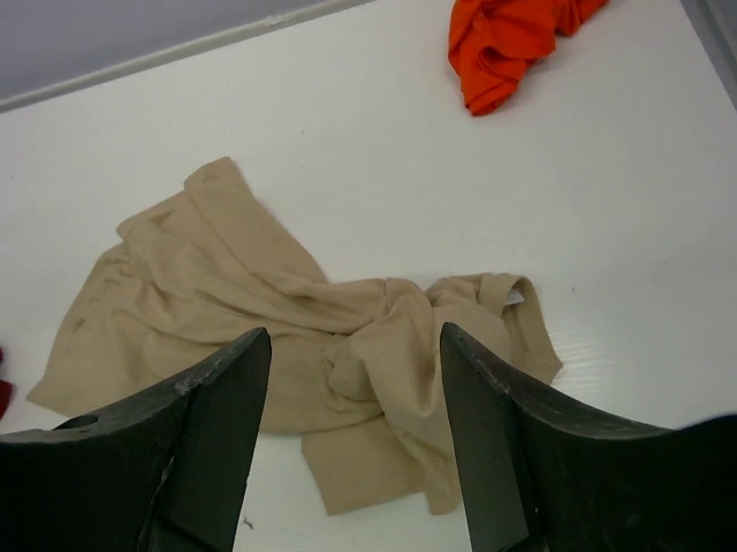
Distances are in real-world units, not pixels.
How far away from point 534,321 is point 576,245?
88 mm

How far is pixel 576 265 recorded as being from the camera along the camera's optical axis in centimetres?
42.8

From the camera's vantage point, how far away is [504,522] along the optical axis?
8.1cm

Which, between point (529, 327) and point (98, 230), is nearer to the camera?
point (529, 327)

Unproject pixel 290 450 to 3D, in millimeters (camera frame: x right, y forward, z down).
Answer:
(-76, 429, 162)

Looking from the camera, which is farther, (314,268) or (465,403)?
(314,268)

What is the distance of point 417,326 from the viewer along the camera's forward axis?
369 millimetres

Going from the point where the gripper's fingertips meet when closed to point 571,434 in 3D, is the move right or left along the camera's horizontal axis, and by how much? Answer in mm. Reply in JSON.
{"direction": "right", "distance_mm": 31}

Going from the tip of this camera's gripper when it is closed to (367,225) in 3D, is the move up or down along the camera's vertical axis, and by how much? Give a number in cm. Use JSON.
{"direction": "up", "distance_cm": 7.7}

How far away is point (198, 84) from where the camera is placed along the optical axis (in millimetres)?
639

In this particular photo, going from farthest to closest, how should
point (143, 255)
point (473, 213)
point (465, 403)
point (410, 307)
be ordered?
point (143, 255) > point (473, 213) > point (410, 307) > point (465, 403)

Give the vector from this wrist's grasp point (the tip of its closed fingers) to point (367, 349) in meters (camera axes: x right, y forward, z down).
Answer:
(0.003, 0.211, 0.036)

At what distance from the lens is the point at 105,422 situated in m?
0.07

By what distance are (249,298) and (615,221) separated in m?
0.37

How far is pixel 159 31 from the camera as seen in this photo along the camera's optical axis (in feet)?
2.18

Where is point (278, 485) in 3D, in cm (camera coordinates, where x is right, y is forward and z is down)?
(-8.6, 42.0, 19.2)

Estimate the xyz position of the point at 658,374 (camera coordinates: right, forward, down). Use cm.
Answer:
(24.2, 38.0, 8.0)

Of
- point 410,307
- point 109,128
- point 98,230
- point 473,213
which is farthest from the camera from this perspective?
point 109,128

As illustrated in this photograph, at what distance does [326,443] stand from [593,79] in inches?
18.47

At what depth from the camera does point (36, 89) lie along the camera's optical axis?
28.93 inches

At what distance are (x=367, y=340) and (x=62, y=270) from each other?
1.474 feet

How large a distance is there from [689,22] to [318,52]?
432mm

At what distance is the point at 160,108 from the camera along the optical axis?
0.64 meters

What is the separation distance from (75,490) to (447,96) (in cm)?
54.8

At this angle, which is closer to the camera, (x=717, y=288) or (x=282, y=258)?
(x=717, y=288)

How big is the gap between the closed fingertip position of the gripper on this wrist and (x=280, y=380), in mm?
293

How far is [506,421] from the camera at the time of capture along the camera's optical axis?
3.15 inches
